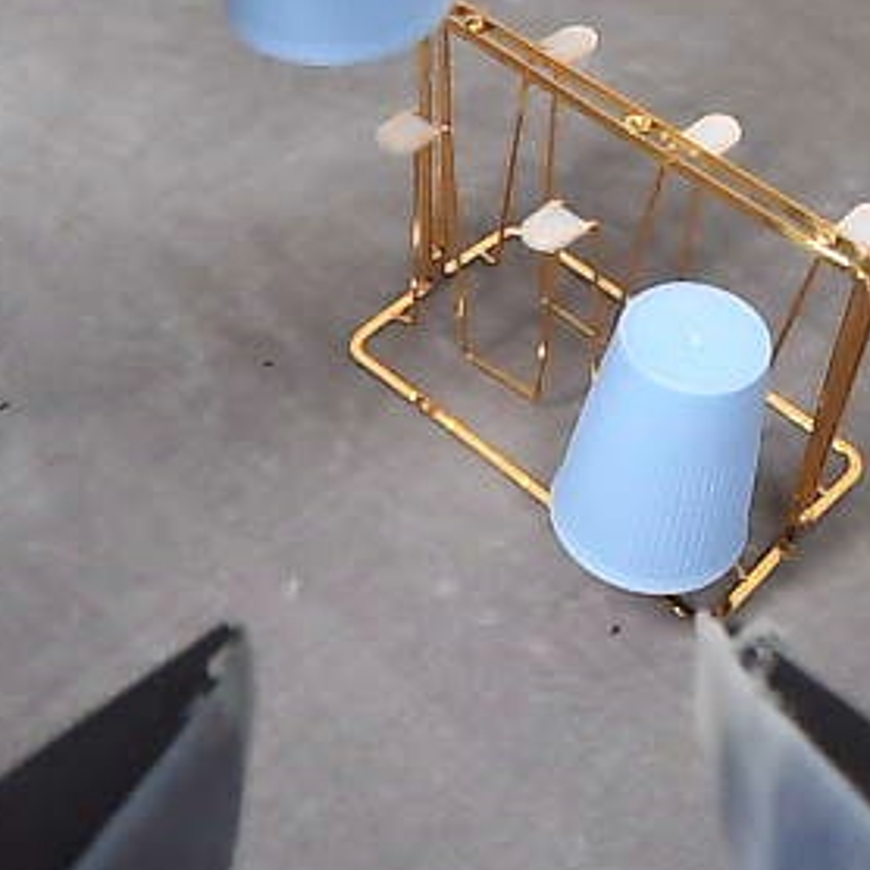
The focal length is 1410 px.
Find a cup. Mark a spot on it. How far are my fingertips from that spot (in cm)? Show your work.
Where the fingertips would meet: pixel (502, 658), depth: about 13.4 cm
Cup: pixel (655, 483), depth: about 51.8 cm
Forward = object depth - fingertip depth = 51.8 - 13.4 = 38.4 cm
Right of the fingertips: about 5.6 cm
Down from the fingertips: about 1.0 cm
Distance = sqrt(forward^2 + right^2 + down^2) = sqrt(38.4^2 + 5.6^2 + 1.0^2) = 38.8 cm
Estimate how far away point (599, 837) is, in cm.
53.4
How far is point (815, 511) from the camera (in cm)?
63.2
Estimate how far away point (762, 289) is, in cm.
72.4
